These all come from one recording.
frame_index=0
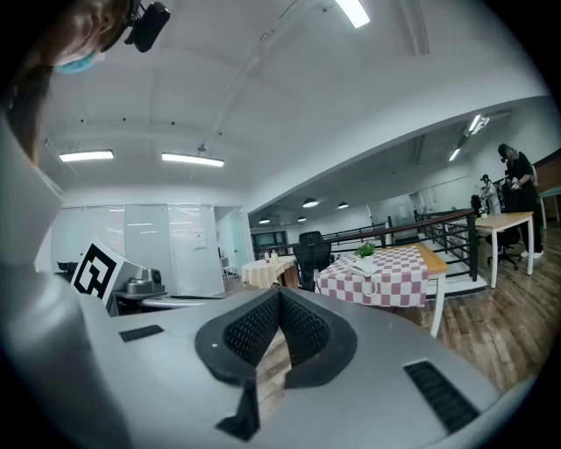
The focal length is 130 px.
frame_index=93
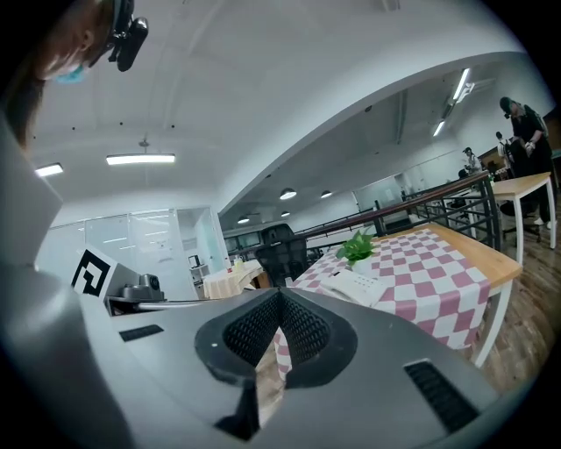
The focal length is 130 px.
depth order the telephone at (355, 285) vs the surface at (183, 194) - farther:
surface at (183, 194)
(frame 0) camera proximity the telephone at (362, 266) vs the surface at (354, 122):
telephone at (362, 266)
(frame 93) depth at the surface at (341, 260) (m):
0.85
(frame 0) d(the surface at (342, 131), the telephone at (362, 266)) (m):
2.15
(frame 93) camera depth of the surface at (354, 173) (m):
4.89
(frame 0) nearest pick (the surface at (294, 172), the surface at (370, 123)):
surface at (370, 123)
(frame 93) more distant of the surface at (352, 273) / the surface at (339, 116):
surface at (339, 116)
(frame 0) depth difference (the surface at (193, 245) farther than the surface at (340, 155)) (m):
0.97
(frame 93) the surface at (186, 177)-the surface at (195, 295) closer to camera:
surface at (195, 295)
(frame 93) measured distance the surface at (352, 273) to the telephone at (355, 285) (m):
0.10
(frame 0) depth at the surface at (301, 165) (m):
2.51
